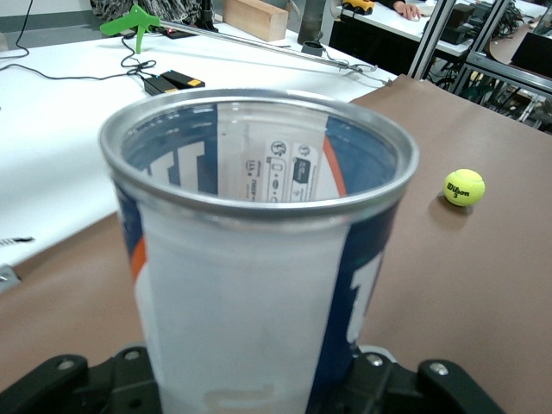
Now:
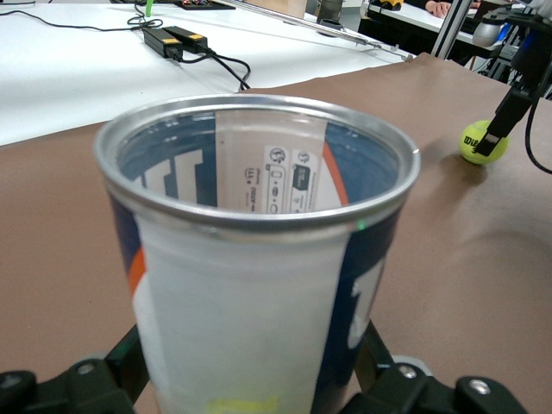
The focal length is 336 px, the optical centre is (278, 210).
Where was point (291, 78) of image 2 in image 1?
hidden
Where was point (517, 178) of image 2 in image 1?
[492, 215]
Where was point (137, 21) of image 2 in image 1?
[130, 62]
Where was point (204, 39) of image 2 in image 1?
[202, 84]
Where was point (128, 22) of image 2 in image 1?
[122, 64]
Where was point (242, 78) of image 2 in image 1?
hidden
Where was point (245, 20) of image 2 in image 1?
[232, 49]
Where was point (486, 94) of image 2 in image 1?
[461, 117]
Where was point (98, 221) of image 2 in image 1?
hidden
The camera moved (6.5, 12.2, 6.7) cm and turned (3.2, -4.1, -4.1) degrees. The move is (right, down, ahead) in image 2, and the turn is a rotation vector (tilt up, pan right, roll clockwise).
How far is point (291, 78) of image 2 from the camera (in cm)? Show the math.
Match in image 1: hidden, so can't triangulate
Depth ≈ 70.7 cm
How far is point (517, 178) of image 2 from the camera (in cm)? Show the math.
Match in image 1: (492, 215)
Lens distortion: small
Without the rotation = (492, 215) rotated by (-3.2, 4.1, 4.1) degrees = (527, 252)
Disparity in y = 252 - 178 = 74 px
Pixels from centre = 252 - 210 = 42 px
Depth = (focal length * move down - pixels from centre * move ahead) / disparity = (336 * 12.2 - 42 * 6.7) / 74 = (4099.2 - 281.4) / 74 = 3817.8 / 74 = 51.6 cm
